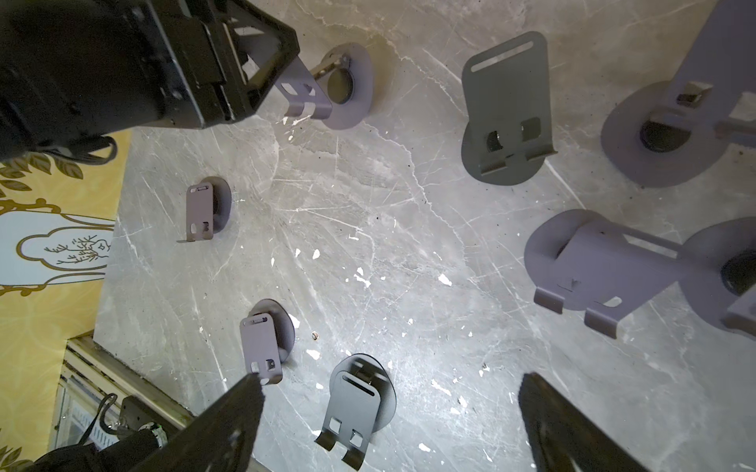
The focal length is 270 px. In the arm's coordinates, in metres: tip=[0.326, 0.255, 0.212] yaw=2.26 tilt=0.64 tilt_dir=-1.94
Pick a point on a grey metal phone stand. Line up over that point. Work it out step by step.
Grey metal phone stand: at (360, 410)
Where the gripper would land: (453, 304)
Gap right in the image ≈ -0.102 m
Gap up in the image ≈ -0.113 m
Image right, in the arm's axes = (cos(yaw), sin(yaw)) = (cos(2.26), sin(2.26)) = (-0.636, 0.772)
Image up, in the arm's axes = (-sin(yaw), cos(yaw)) = (-0.772, -0.636)
Move = gap right · image right + gap up · image up = -0.102 · (-0.636, 0.772) + (-0.113) · (-0.772, -0.636) = (0.152, -0.007) m
Goal = tip + move = (0.326, 0.255) + (0.152, -0.007) = (0.478, 0.248) m
Length of the move = √(0.152² + (-0.007)²) = 0.152 m
Lined up before moving (within 0.02 m)? 0.152 ≥ 0.02, so no
